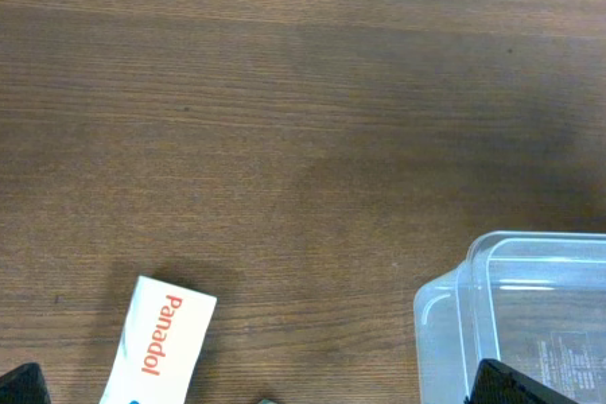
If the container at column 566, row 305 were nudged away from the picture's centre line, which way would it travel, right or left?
Right.
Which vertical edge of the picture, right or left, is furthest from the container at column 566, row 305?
Left.
